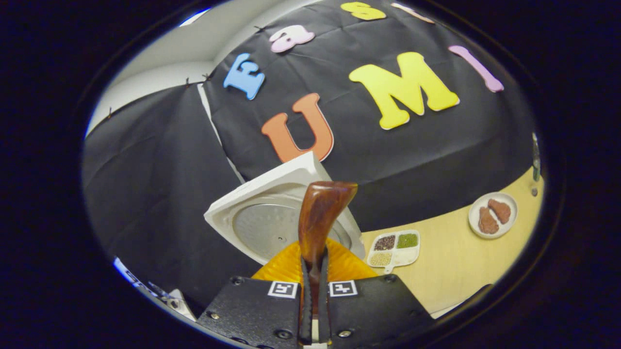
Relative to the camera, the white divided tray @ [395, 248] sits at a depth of 39.4cm.
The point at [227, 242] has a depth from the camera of 62.1cm.
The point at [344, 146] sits 55.5cm from the camera.
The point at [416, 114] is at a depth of 40.7cm.
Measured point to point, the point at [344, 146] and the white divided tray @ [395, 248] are 44.3cm apart.
